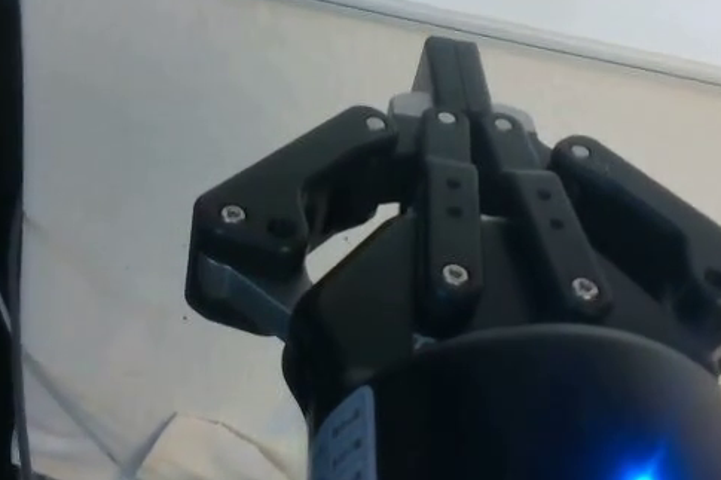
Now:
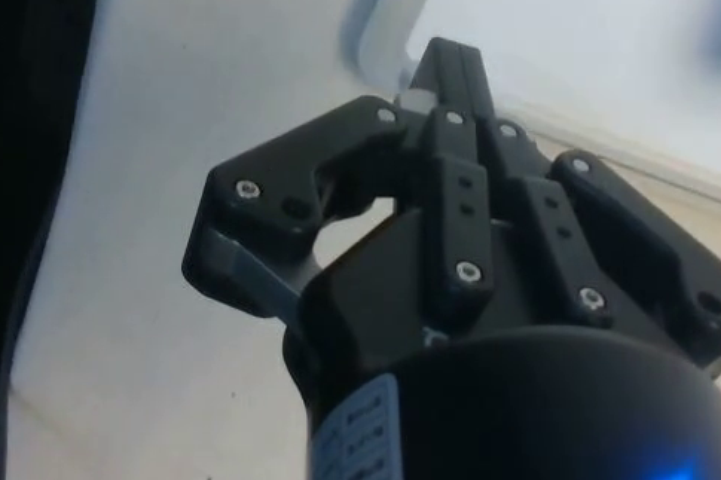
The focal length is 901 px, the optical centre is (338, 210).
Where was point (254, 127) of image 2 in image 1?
[137, 27]
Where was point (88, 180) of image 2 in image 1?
[35, 85]
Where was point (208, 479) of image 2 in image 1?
[179, 315]
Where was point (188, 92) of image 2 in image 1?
[85, 8]
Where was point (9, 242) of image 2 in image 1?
hidden
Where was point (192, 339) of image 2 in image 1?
[138, 200]
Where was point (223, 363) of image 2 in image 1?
[165, 217]
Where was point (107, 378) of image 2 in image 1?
[86, 240]
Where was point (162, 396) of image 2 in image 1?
[128, 250]
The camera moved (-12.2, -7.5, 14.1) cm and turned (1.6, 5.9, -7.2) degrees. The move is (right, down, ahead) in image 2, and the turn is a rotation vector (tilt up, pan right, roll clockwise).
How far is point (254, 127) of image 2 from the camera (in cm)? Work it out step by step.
In image 1: (137, 27)
Lens distortion: small
Corrected for the turn = (137, 27) rotated by (-1.6, -5.9, 7.2) degrees = (62, 18)
Parallax in x = 62 - 254 = -192 px
Pixels from centre = 62 - 338 = -276 px
Depth = (focal length * move right - pixels from centre * move ahead) / parallax = (901 * (-12.2) - (-276) * 14.1) / (-192) = (-10992.2 - (-3891.6)) / (-192) = -7100.6 / (-192) = 37.0 cm
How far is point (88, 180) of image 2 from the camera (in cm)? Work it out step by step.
In image 1: (35, 85)
Lens distortion: small
Corrected for the turn = (35, 85) rotated by (-1.6, -5.9, 7.2) degrees = (-53, 62)
Parallax in x = -53 - 88 = -141 px
Pixels from centre = -53 - 338 = -391 px
Depth = (focal length * move right - pixels from centre * move ahead) / parallax = (901 * (-12.2) - (-391) * 14.1) / (-141) = (-10992.2 - (-5513.1)) / (-141) = -5479.1 / (-141) = 38.9 cm
